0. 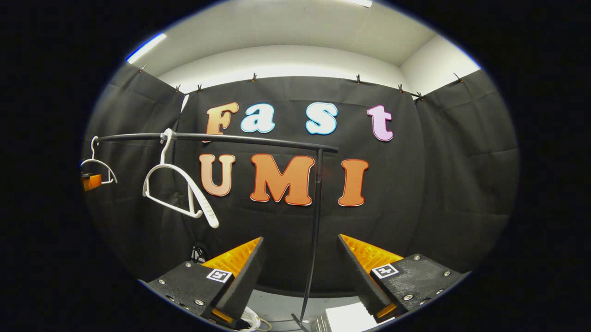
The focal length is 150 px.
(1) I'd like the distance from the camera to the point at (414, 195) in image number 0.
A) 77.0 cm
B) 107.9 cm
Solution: A
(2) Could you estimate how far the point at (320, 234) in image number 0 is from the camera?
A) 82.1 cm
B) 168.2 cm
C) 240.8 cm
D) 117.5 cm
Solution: A
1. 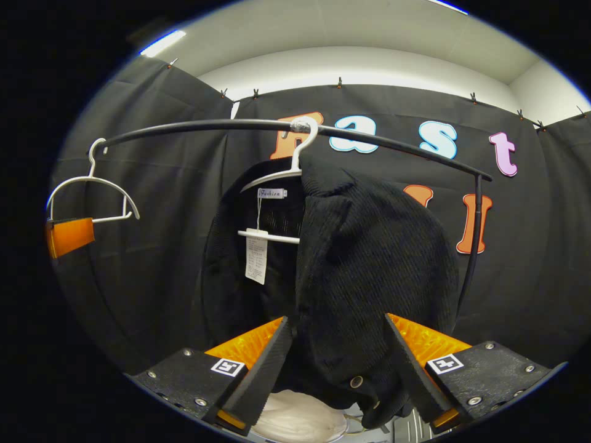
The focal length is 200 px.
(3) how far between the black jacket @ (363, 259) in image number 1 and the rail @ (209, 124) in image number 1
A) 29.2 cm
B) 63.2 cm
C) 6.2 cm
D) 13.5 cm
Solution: A
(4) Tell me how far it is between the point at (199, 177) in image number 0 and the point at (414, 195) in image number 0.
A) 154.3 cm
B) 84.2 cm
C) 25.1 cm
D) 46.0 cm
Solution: A
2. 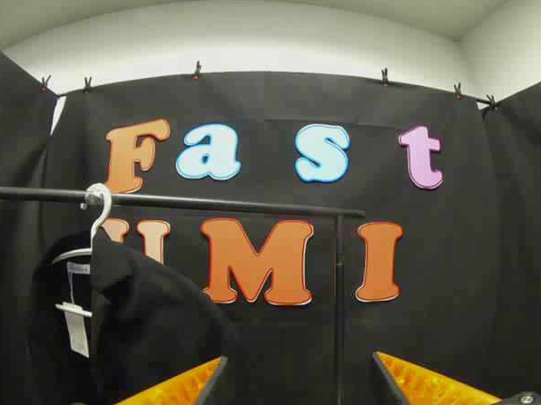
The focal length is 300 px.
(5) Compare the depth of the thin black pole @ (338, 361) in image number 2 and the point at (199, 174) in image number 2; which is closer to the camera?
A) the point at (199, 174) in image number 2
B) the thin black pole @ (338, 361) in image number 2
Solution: B
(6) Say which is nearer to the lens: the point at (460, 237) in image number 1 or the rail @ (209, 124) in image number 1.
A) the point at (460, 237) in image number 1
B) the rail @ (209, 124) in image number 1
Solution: B
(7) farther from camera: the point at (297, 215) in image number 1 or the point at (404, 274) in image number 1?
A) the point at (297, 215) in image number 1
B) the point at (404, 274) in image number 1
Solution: A
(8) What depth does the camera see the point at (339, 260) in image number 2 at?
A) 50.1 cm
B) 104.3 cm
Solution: A
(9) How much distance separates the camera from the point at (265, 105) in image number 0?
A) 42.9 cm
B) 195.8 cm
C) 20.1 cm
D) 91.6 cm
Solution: D
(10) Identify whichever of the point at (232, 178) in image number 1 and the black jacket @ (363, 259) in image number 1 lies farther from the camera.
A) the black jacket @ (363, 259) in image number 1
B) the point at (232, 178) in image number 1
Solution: B
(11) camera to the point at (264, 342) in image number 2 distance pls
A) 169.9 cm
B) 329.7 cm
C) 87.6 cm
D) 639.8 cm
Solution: C
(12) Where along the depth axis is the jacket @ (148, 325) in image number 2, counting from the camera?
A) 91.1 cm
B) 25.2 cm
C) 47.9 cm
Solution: B
